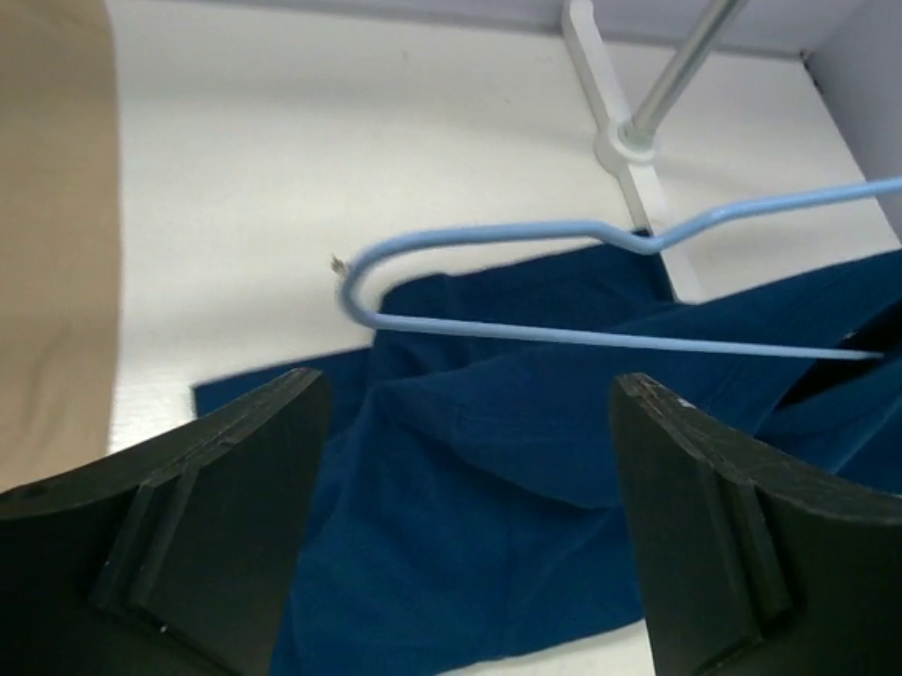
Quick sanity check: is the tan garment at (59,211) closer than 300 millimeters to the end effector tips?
no
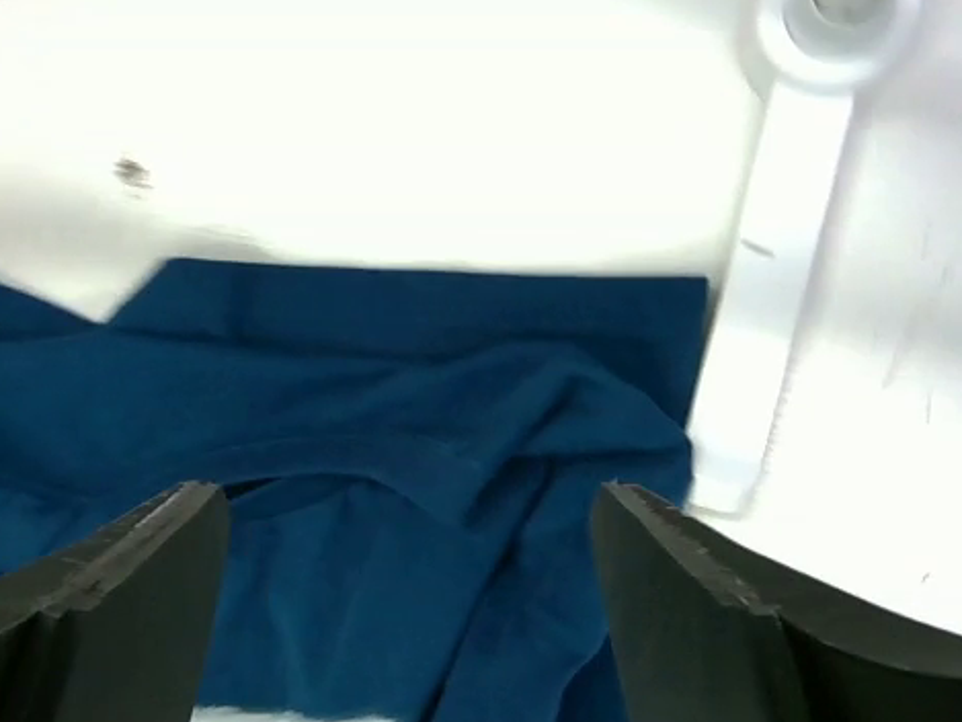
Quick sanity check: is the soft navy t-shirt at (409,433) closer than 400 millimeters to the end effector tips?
yes
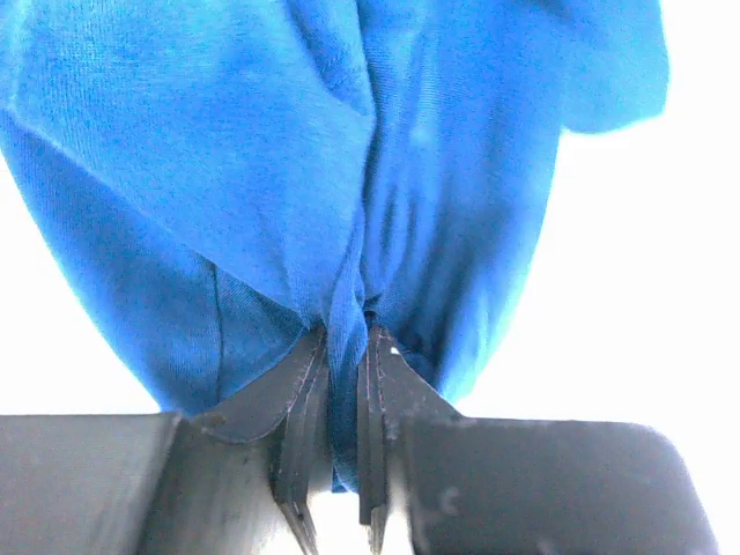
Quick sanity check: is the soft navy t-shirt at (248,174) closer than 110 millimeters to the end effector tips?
yes
